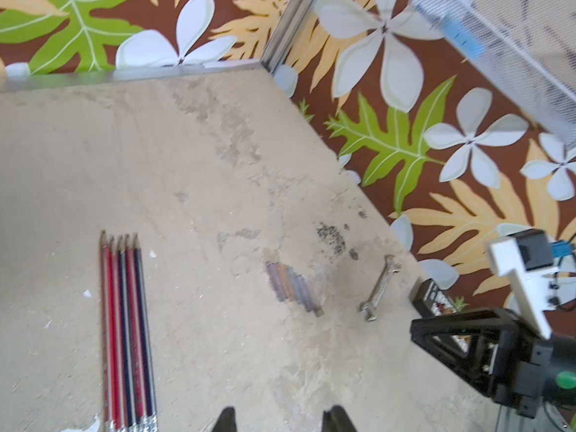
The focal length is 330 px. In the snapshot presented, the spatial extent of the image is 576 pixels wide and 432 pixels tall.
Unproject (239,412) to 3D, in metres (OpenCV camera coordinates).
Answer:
(-0.048, 0.181, 0.312)

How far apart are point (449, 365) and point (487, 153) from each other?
372mm

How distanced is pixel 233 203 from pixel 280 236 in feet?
0.254

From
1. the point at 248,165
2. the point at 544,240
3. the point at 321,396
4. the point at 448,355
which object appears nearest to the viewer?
the point at 544,240

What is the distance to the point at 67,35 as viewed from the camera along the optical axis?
16.02 inches

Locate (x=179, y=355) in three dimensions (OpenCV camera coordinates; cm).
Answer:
(-10.5, 12.7, 31.0)

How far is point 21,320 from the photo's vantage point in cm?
26.0

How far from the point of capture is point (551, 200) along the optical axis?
52.1 cm

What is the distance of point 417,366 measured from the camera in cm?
47.5

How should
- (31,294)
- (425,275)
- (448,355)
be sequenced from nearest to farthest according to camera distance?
(31,294) → (448,355) → (425,275)

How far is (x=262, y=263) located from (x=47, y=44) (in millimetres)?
354

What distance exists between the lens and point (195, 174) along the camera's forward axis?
0.440 meters

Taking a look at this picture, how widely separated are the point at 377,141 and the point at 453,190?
16.4 cm

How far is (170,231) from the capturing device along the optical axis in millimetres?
375

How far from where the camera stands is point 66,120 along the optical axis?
38.0 centimetres

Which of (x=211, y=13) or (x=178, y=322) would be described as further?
(x=211, y=13)

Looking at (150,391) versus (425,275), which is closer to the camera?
(150,391)

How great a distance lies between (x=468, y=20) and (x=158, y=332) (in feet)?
1.578

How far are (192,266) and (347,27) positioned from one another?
509 millimetres

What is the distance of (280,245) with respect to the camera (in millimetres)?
454

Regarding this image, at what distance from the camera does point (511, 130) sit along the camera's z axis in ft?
1.726

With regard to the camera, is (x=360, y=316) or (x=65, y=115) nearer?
(x=65, y=115)

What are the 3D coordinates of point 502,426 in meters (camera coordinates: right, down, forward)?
(0.337, 0.311, 0.506)
